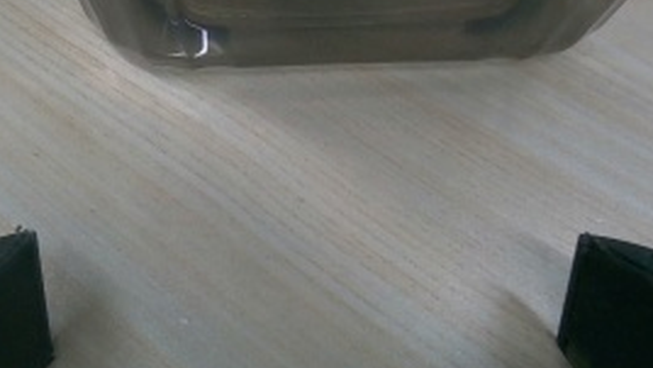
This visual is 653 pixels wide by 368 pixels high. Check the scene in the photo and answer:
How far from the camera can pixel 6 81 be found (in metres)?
0.12

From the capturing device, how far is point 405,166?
0.12 meters

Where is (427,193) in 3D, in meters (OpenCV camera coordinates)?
(0.021, 0.002, 0.116)

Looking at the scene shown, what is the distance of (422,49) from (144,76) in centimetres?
6.7

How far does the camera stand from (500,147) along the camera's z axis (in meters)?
0.12

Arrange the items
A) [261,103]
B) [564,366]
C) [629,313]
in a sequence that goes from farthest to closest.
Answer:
[261,103] → [564,366] → [629,313]

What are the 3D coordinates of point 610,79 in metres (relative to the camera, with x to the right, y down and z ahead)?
(0.067, -0.025, 0.138)

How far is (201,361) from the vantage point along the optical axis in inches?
3.67

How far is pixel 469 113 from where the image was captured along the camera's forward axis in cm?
12.8

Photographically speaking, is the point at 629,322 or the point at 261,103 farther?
the point at 261,103

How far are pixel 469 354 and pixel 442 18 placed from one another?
0.272ft

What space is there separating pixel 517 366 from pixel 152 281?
0.07 metres

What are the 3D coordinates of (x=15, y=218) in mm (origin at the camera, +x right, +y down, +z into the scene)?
(-64, 7, 102)

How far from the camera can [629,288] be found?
76mm

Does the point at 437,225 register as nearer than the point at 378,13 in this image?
Yes

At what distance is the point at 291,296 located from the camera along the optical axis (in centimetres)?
10.1

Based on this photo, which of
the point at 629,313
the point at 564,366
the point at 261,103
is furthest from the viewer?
the point at 261,103

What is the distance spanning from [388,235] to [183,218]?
0.04 meters

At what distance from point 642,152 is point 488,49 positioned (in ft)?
0.13

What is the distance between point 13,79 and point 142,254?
57 millimetres

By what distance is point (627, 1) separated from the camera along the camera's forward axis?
15.2cm

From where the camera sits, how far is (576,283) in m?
0.09

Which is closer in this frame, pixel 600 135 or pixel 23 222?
pixel 23 222
